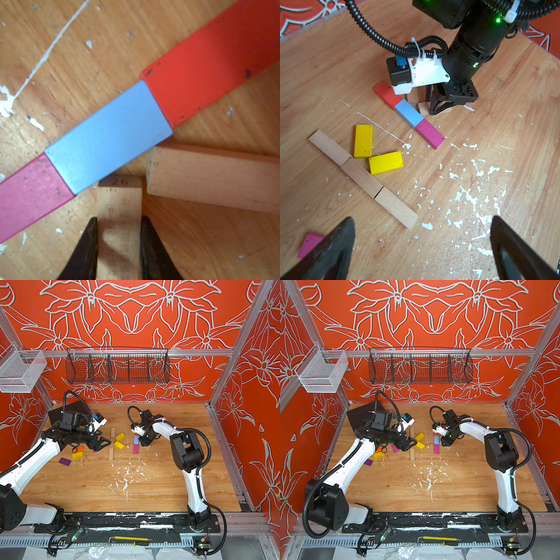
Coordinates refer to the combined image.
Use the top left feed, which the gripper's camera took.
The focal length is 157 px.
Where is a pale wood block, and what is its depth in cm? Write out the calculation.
Position in the image: (120, 201)
Opposite edges: (98, 227), (140, 227)
Size in pixels = 140 - 98 = 42 px
Actual size ≈ 2.3 cm
Distance from the camera = focal length * actual size / size in pixels = 157 * 2.3 / 42 = 8.6 cm
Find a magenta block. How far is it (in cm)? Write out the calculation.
Position in the image: (18, 196)
Opposite edges: (5, 179), (35, 222)
Size in pixels = sqrt((35 - 5)^2 + (222 - 179)^2) = 52 px
Actual size ≈ 2.8 cm
Distance from the camera = focal length * actual size / size in pixels = 157 * 2.8 / 52 = 8.5 cm
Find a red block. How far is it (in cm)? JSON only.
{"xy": [215, 61], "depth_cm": 7.0}
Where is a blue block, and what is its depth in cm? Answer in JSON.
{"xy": [108, 135], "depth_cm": 7.8}
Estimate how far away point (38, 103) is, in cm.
9.4
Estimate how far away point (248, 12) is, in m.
0.065
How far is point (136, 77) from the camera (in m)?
0.086
